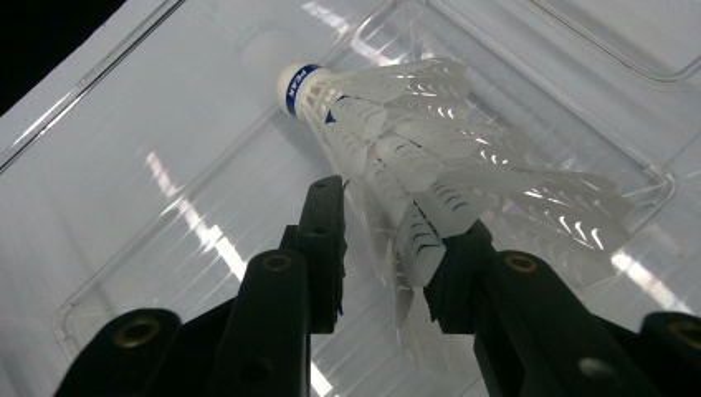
Input: closest to cam between the spot at (30, 260) and the spot at (554, 53)?
Output: The spot at (554, 53)
Input: The spot at (334, 351) from the spot at (119, 270), distance? (in meters)
Output: 0.119 metres
Input: Can you tell how far the spot at (101, 96) is from the camera? (in meters)
Output: 0.210 metres
Input: the spot at (334, 351) or the spot at (20, 278) nearer to camera
Output: The spot at (334, 351)
Input: What is the depth value of the spot at (119, 270)? (in meters)
Output: 0.184 metres
